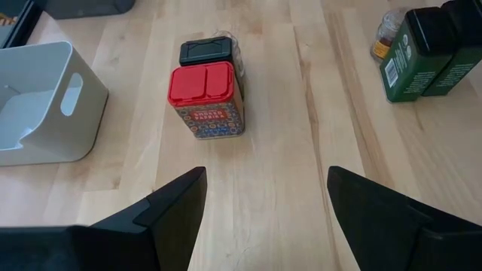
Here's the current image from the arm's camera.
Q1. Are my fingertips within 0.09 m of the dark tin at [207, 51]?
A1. Nope.

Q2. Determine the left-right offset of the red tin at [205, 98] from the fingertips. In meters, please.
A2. Left 0.047 m.

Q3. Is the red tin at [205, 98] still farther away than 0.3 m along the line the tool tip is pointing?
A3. Nope.

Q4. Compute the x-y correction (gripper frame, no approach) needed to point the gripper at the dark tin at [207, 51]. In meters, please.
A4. Left 0.048 m; up 0.053 m.

